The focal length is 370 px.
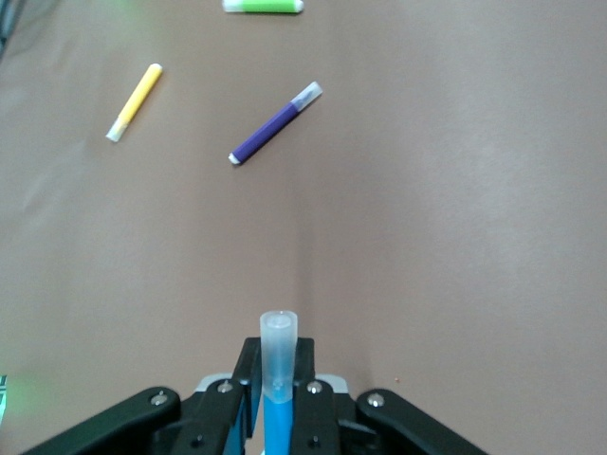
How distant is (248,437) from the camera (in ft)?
0.425

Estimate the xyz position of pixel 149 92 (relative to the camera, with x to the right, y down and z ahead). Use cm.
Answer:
(-23.3, -20.4, 54.3)

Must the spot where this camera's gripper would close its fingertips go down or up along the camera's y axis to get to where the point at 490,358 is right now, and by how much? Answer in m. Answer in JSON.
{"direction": "down", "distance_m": 0.040}

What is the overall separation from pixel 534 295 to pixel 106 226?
1.610ft

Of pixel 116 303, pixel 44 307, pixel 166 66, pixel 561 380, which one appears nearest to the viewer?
pixel 561 380

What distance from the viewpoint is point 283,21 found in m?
0.485

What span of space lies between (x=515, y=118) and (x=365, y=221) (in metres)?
0.165

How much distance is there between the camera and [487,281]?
0.299 meters

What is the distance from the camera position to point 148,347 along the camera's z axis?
40.1cm

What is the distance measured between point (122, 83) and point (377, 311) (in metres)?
0.529

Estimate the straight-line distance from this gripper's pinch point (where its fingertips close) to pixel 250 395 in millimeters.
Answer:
38

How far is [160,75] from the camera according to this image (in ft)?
1.794

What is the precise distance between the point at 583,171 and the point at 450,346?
18.0 cm

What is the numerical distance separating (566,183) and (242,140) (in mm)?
333

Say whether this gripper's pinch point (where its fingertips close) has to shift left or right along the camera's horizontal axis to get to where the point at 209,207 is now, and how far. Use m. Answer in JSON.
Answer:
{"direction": "left", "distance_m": 0.103}

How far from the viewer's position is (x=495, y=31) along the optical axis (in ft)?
1.200

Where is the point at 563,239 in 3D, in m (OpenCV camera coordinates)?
(0.204, 0.008, 0.287)

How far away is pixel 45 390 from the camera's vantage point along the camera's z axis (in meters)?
0.437

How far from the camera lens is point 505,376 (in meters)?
0.273

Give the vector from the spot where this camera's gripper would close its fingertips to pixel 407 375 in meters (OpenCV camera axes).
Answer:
(0.094, 0.060, 0.134)

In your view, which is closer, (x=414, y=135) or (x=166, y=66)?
(x=414, y=135)

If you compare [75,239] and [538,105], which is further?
[75,239]

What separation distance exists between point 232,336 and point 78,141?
429 millimetres

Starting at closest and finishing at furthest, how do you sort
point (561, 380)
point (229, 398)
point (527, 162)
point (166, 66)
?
point (229, 398) → point (561, 380) → point (527, 162) → point (166, 66)

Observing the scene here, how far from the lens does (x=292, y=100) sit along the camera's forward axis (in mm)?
420

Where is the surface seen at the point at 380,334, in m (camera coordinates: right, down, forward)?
(0.065, 0.091, 0.316)
